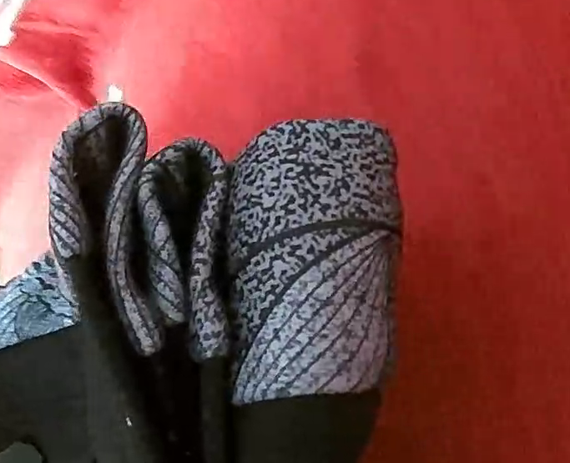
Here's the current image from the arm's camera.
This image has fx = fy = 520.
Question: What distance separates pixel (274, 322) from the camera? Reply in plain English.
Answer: It's about 8.9cm away.

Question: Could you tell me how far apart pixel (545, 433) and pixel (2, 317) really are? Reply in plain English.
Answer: Best guess: 20.7cm.

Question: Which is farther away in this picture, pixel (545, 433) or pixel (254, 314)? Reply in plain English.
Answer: Looks like pixel (545, 433).

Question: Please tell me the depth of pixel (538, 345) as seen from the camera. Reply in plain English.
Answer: The depth is 12.4cm.

